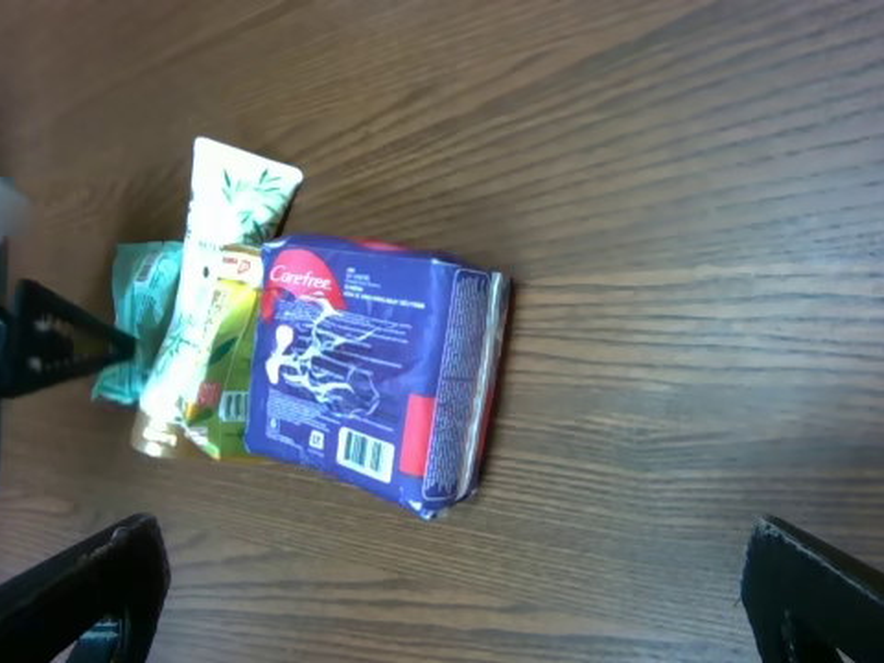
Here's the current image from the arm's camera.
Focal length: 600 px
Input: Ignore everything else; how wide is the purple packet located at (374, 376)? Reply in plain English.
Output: The purple packet located at (374, 376): about 5.3 in.
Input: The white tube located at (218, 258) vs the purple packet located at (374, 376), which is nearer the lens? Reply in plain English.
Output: Pretty sure it's the purple packet.
